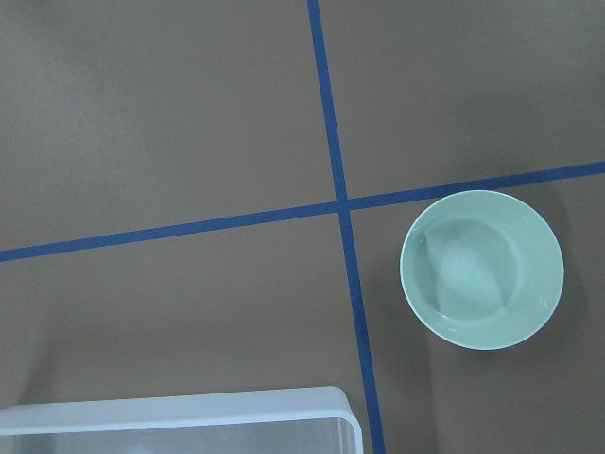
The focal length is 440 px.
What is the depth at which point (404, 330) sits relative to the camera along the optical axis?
369mm

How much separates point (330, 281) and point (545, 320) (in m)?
0.165

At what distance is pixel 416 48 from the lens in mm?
391

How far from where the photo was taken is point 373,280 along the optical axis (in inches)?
14.78

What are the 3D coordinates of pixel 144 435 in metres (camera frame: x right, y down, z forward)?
(-0.137, 0.178, 0.379)

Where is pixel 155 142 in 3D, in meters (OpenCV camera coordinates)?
(-0.135, -0.080, 0.404)

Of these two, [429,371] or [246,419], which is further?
[429,371]

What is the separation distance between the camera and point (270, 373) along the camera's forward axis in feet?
1.232

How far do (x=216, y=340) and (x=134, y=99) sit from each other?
0.766ft

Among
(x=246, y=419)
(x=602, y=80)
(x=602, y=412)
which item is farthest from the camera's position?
(x=602, y=80)

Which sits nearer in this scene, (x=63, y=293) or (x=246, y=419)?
(x=246, y=419)

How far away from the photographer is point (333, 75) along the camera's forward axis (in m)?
0.395

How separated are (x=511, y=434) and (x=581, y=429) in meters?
0.055

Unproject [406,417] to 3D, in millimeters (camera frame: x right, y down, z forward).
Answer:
(86, 155, 362)

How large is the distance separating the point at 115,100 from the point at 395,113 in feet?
0.848

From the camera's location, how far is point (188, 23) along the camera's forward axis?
16.24 inches

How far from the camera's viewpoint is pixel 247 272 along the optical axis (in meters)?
0.385

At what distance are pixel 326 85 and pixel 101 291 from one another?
0.274 meters

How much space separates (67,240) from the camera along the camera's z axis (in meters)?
0.403

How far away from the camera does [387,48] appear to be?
393 millimetres

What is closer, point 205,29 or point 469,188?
point 469,188

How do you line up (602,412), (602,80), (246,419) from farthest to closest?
(602,80)
(602,412)
(246,419)

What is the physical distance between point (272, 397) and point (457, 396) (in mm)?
151
